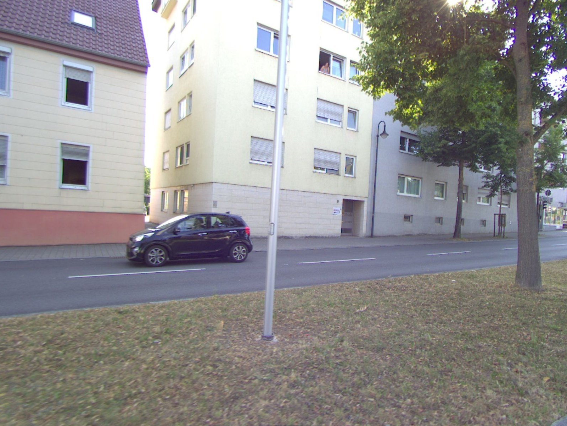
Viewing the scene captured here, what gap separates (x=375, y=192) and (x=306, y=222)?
5606mm

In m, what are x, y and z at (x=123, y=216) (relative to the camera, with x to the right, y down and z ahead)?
(-6.33, 0.15, 14.15)

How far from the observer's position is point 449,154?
2168 centimetres

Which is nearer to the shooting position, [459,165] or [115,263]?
[115,263]

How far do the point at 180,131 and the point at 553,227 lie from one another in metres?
40.5

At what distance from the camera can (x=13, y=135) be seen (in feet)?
40.6

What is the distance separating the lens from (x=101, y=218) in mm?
13759

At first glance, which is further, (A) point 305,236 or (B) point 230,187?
(A) point 305,236

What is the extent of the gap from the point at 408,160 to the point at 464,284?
18.2 meters

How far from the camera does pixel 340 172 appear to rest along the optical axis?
792 inches

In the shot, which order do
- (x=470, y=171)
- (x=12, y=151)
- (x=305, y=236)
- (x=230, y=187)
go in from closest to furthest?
(x=12, y=151) → (x=230, y=187) → (x=305, y=236) → (x=470, y=171)

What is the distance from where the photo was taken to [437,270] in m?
8.38

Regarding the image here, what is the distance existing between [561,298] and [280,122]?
5.55 meters

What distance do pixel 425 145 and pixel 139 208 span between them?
649 inches

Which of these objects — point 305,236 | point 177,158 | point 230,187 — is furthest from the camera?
point 177,158

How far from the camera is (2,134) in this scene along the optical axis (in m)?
12.3

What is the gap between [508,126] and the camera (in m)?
6.14

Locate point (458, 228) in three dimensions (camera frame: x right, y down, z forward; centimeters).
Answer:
(1170, 101, 2291)

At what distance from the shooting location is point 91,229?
13.6 m

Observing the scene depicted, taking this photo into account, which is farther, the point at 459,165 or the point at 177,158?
the point at 459,165

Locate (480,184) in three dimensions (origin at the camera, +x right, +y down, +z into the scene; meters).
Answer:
(15.31, -2.16, 26.55)

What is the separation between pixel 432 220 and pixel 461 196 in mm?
4994

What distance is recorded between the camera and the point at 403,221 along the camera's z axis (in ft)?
77.1
